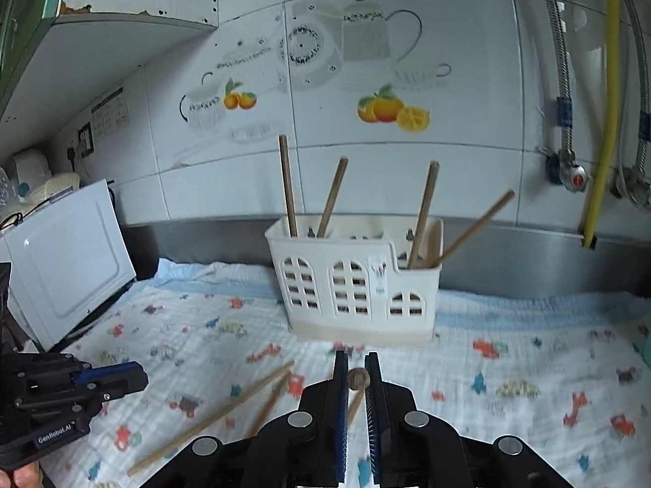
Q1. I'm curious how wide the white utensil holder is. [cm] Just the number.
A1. 18.6

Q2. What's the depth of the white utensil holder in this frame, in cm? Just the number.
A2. 33.7

